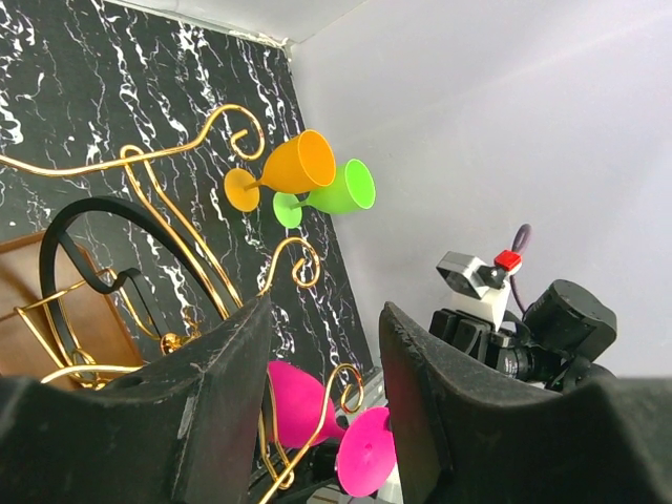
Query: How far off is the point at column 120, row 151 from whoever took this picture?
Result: The depth is 53.2 centimeters.
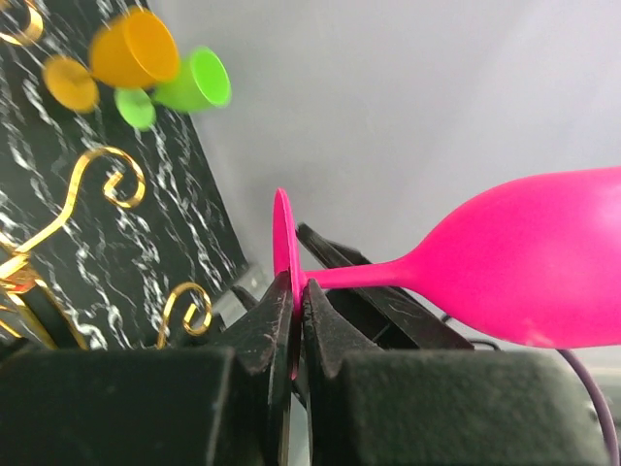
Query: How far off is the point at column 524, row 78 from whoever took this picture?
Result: The depth is 54.8 centimeters.
